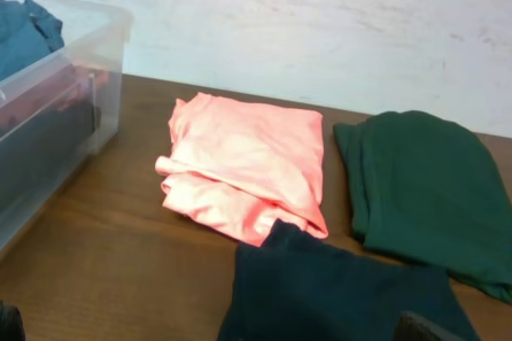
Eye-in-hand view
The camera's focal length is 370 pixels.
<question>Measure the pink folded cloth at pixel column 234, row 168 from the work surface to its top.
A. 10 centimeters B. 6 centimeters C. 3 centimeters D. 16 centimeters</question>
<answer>C</answer>
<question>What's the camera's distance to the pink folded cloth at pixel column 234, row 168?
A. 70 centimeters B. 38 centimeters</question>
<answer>B</answer>
